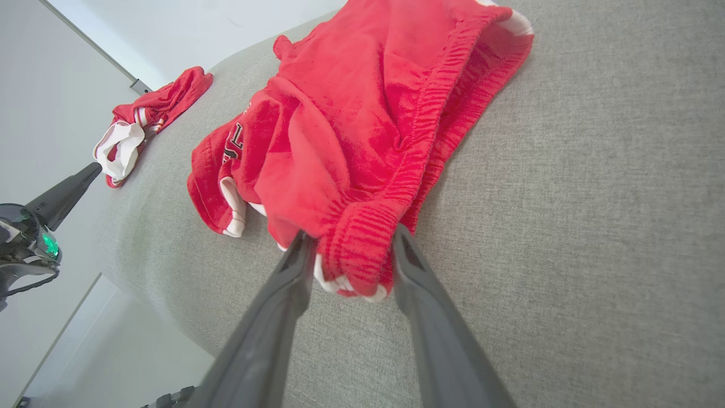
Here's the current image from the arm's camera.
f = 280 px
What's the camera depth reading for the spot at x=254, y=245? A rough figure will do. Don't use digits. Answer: Nine inches.
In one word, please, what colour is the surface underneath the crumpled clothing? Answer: Grey
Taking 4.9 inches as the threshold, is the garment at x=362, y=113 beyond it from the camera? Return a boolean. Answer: True
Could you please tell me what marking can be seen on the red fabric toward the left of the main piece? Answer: Dark lettering with white outlines
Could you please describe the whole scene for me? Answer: A red piece of clothing with white edges lies crumpled on a grey surface, with dark gripper fingers closing around part of it in the foreground. Another piece of red and white fabric lies toward the upper left, near a second dark gripper. Pale, plain surfaces are visible beyond the grey one.
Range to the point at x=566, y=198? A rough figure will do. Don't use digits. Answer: Five inches.
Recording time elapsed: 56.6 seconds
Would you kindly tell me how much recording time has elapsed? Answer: The elapsed recording time is 56.6 seconds.
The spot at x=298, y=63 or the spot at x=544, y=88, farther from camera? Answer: The spot at x=298, y=63.
